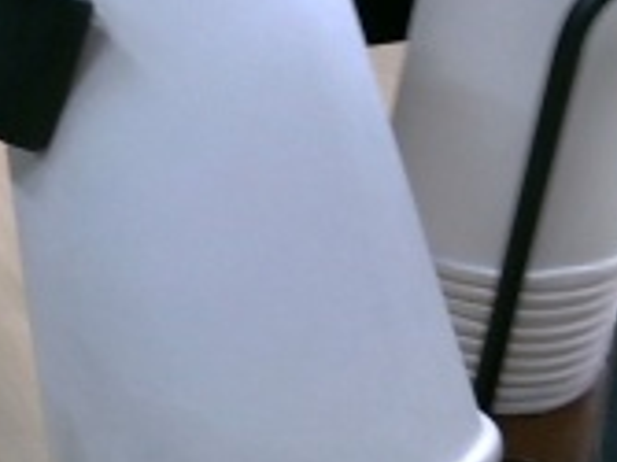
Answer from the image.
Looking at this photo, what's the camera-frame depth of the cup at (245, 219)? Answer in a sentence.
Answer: The distance between the lens and the cup at (245, 219) is 3.6 inches.
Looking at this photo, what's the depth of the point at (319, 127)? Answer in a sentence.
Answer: The distance between the lens and the point at (319, 127) is 3.8 inches.
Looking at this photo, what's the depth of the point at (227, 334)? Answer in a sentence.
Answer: The distance between the lens and the point at (227, 334) is 3.6 inches.
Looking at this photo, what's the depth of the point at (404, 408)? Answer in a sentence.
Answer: The distance between the lens and the point at (404, 408) is 3.9 inches.
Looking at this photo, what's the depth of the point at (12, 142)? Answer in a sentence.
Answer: The distance between the lens and the point at (12, 142) is 3.6 inches.
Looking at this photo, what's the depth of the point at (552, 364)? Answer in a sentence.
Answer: The distance between the lens and the point at (552, 364) is 8.7 inches.
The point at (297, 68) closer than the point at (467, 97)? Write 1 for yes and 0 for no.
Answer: 1
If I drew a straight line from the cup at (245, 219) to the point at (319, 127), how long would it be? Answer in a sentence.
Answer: The cup at (245, 219) and the point at (319, 127) sit about 0.6 inches from each other.
